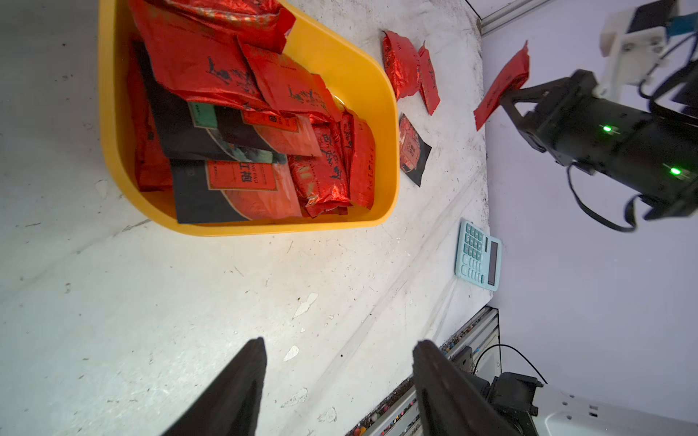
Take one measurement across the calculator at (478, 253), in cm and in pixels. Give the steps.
Real size ≈ 11.9 cm
Opposite edges: (475, 284), (482, 231)
Size in pixels = √((482 − 475)² + (284 − 231)²) = 53 px
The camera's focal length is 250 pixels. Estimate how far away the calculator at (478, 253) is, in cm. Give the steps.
Distance = focal length × real size ÷ size in pixels = 250 × 11.9 ÷ 53 = 56.1 cm
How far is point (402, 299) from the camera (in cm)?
39.3
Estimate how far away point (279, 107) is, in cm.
18.3
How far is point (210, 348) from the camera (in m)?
0.207
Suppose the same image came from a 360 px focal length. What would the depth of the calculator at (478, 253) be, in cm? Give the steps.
Distance = focal length × real size ÷ size in pixels = 360 × 11.9 ÷ 53 = 80.8 cm
